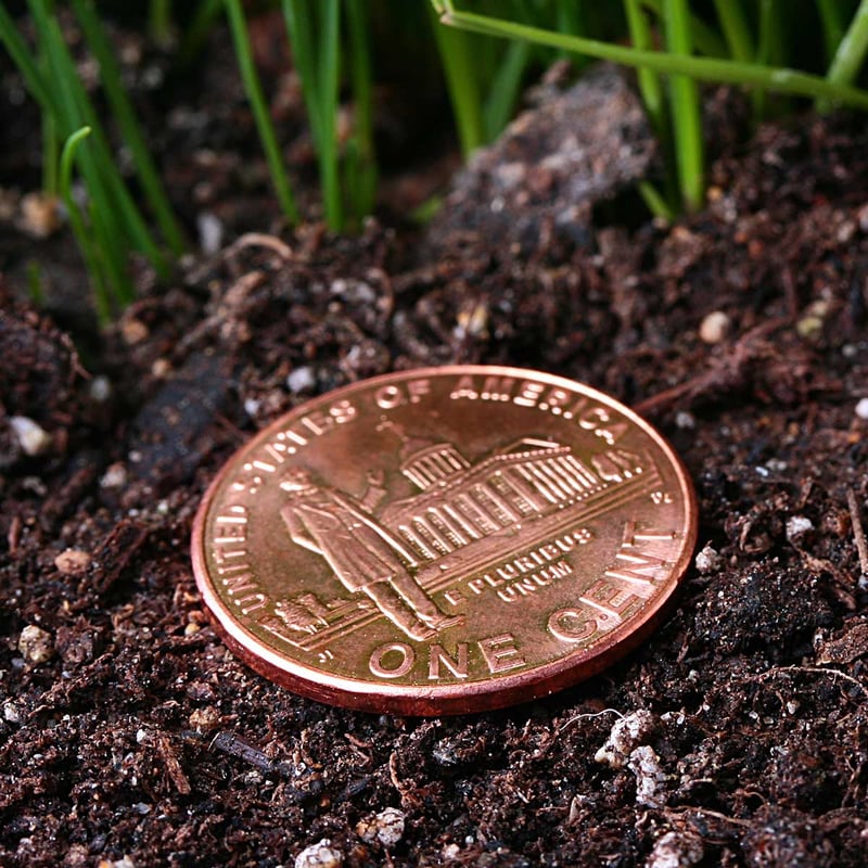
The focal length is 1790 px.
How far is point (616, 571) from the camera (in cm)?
6.7
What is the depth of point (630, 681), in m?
0.065
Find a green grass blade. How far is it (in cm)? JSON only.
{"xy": [462, 87], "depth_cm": 8.8}
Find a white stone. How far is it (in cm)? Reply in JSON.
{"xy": [625, 738], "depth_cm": 6.3}
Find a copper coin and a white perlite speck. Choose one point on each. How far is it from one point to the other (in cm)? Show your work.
Copper coin: pixel (444, 539), depth ≈ 6.9 cm
White perlite speck: pixel (648, 777), depth ≈ 6.2 cm
Difference across the image ≈ 1.0 cm
Depth difference = 6.9 - 6.2 = 0.7 cm
Straight-line distance = sqrt(difference across the image^2 + depth difference^2) = sqrt(1.0^2 + 0.7^2) = 1.2 cm
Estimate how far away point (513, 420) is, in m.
0.074
